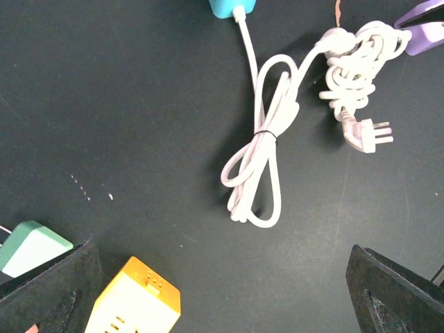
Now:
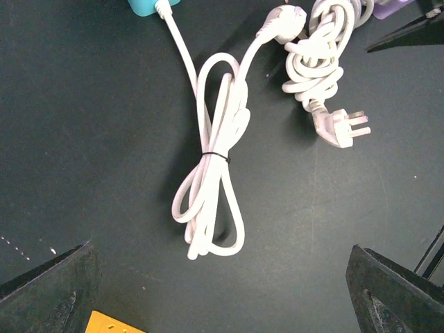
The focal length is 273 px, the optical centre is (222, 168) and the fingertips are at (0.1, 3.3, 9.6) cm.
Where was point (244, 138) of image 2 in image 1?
[290, 129]
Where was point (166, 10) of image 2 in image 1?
[240, 16]
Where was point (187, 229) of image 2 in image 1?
[232, 195]
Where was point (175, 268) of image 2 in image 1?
[212, 234]
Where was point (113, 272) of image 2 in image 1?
[157, 226]
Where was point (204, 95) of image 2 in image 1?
[262, 87]
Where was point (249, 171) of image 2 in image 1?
[289, 160]
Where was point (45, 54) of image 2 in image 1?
[136, 33]
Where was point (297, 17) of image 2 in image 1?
[350, 36]
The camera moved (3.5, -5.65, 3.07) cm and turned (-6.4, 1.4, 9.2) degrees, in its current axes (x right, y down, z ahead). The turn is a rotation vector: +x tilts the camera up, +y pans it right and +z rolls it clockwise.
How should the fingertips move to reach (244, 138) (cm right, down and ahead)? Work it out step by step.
Same point in image 1: (290, 129)
Lens distortion: small
With the camera's turn undone = (290, 129) rotated by (6.4, -1.4, -9.2) degrees = (275, 88)
Parallax in y = 88 - 138 = -50 px
Pixels from centre = 88 - 168 = -80 px
Depth = (focal length * move down - pixels from centre * move ahead) / parallax = (273 * (-5.65) - (-80) * 3.07) / (-50) = (-1542.45 - (-245.6)) / (-50) = -1296.85 / (-50) = 25.9 cm
Right of the camera = (x - centre x) * depth / focal length = (244 - 222) * 25.9 / 273 = 2.1 cm
Down from the camera = (y - centre y) * depth / focal length = (138 - 168) * 25.9 / 273 = -2.8 cm
From the fingertips = (right, down, depth) - fingertips = (2.1, -2.8, 25.9) - (0.1, 3.3, 9.6) = (2.0, -6.1, 16.3) cm
If I closed now, would that point be between the fingertips? no
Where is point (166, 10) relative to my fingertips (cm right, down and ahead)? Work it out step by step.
Same point in image 1: (240, 16)
Lens distortion: small
With the camera's turn undone = (240, 16) rotated by (6.4, -1.4, -9.2) degrees = (206, -27)
Parallax in x = 206 - 166 = 40 px
Pixels from centre = 206 - 222 = -16 px
Depth = (focal length * move right - pixels from centre * move ahead) / parallax = (273 * 3.5 - (-16) * 3.07) / 40 = (955.5 - (-49.12)) / 40 = 1004.62 / 40 = 25.1 cm
Right of the camera: about -5.3 cm
Down from the camera: about -14.7 cm
From the fingertips = (right, down, depth) - fingertips = (-5.3, -14.7, 25.1) - (0.1, 3.3, 9.6) = (-5.4, -18.0, 15.5) cm
If I closed now, would that point be between the fingertips? no
